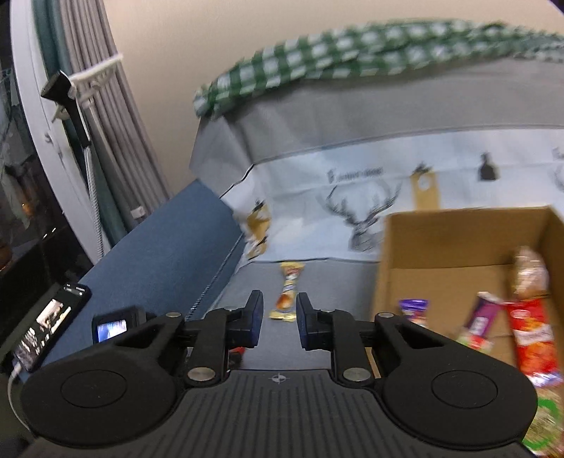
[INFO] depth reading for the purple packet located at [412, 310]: 0.316 meters
